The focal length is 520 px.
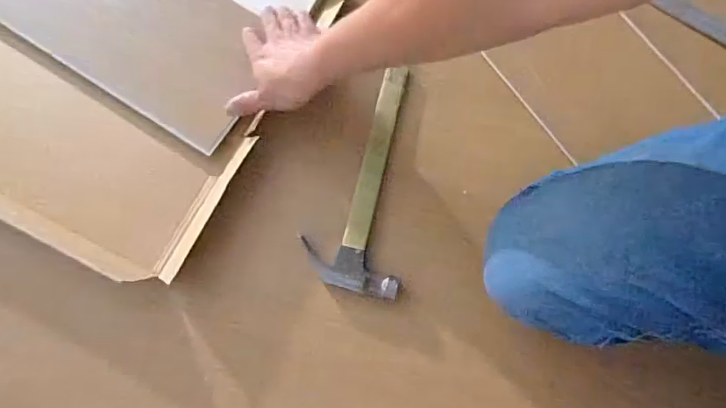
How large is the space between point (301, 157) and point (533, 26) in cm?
32.1

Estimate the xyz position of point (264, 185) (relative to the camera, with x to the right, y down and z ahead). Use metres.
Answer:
(-0.117, -0.022, 0.616)

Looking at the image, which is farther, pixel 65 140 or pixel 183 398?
pixel 65 140

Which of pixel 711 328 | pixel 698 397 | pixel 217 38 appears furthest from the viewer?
pixel 217 38

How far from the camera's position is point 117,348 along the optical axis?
589mm

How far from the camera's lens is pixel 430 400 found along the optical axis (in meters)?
0.574

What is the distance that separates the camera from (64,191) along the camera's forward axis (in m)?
0.628

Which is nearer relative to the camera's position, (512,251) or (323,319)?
(512,251)

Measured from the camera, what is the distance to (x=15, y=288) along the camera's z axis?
59.8 cm

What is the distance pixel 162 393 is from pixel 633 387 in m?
0.512

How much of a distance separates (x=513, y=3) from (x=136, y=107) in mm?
475

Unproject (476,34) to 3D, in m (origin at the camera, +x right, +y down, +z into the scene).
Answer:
(0.091, -0.136, 0.415)

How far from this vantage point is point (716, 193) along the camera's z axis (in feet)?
1.380

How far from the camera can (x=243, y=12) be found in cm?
64.7

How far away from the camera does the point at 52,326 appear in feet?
1.940

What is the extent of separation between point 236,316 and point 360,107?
29.2 cm

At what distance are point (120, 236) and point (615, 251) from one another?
53.8 centimetres

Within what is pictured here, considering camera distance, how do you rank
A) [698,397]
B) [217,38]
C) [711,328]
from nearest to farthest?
1. [711,328]
2. [698,397]
3. [217,38]

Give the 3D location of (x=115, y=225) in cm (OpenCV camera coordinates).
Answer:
(-30.0, 2.6, 62.7)

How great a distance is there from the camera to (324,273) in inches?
22.80

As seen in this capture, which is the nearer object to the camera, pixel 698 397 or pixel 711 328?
pixel 711 328

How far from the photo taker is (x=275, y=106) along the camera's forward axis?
1.873ft

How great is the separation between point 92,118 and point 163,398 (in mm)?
356
